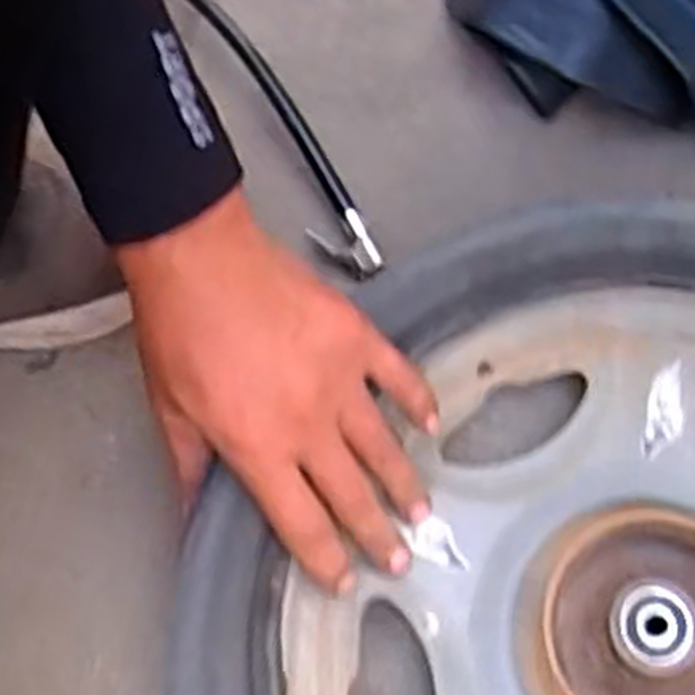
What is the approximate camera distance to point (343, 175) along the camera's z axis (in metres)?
0.567

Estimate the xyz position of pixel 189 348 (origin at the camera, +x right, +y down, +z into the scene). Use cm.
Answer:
(-6.2, 0.0, 43.0)

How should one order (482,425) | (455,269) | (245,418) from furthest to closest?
1. (482,425)
2. (455,269)
3. (245,418)

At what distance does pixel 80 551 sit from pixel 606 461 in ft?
0.855

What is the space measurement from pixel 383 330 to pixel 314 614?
124mm

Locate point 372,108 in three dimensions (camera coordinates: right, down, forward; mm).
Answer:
(14, -133, 581)

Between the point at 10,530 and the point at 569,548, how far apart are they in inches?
10.98

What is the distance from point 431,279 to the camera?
476 millimetres

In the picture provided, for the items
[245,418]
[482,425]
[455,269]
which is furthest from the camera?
[482,425]

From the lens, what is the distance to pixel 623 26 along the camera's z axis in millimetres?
518

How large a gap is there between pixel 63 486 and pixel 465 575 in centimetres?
21.2

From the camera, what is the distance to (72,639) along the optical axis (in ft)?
1.745

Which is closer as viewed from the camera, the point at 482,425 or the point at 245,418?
the point at 245,418

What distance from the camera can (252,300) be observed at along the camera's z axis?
1.436 ft

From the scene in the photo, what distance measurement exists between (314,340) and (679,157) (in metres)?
0.241

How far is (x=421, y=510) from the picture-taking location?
49.0 centimetres

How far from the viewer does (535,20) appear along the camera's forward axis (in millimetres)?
536

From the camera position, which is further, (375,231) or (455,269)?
(375,231)

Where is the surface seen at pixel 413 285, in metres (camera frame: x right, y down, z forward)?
(0.030, -0.028, 0.476)

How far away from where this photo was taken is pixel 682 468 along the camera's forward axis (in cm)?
49.1

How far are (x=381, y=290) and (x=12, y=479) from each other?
0.223 m

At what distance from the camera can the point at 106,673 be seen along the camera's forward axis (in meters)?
0.523

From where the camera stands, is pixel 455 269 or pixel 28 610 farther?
pixel 28 610
